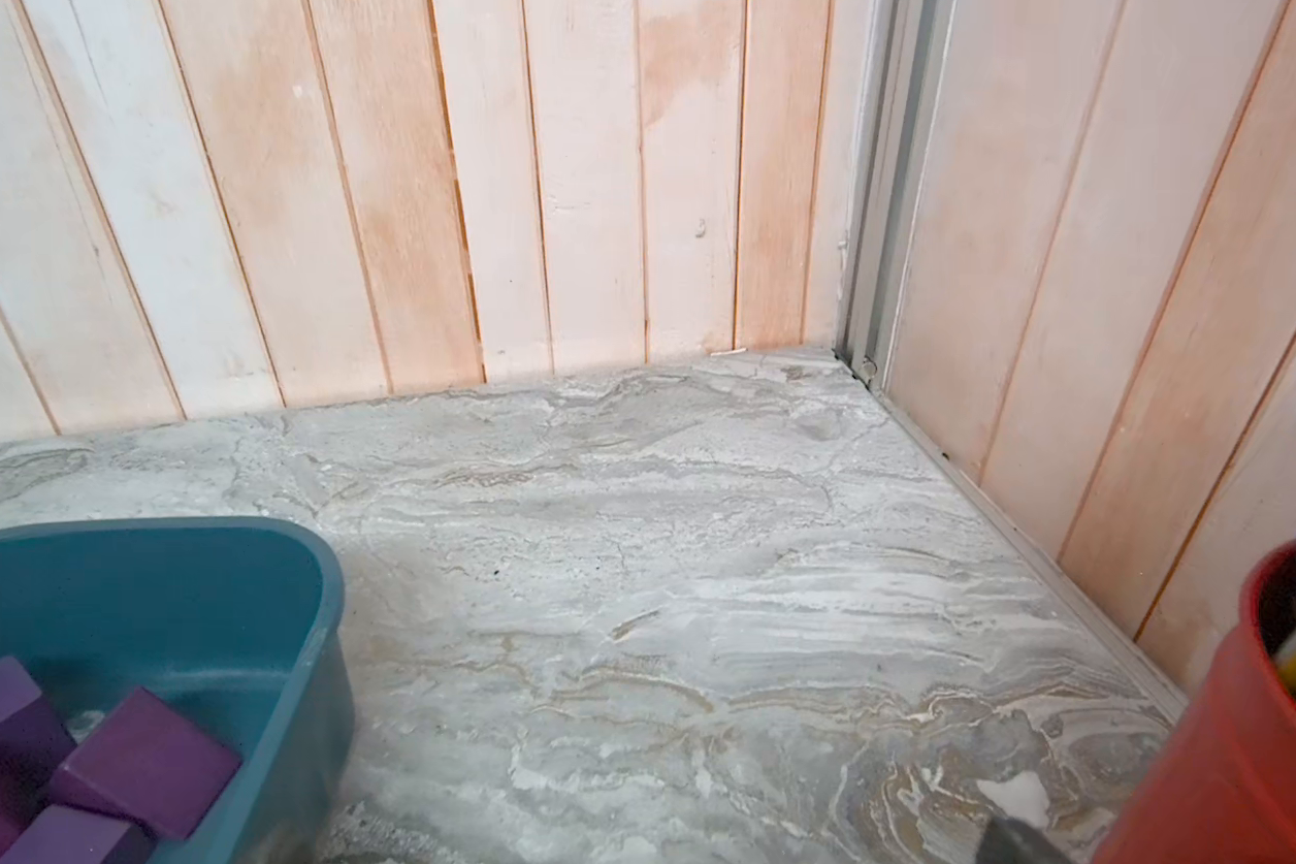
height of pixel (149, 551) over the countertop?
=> 54 millimetres
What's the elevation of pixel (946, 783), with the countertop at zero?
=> 0 millimetres
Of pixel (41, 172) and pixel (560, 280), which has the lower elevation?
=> pixel (560, 280)
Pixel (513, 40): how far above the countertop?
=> 180 millimetres
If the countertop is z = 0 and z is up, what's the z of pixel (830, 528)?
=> 0 millimetres
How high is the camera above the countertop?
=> 215 millimetres
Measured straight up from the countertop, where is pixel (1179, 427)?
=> 56 millimetres
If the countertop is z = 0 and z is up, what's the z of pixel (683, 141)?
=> 126 millimetres
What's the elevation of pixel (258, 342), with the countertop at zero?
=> 31 millimetres
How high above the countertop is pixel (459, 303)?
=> 43 millimetres
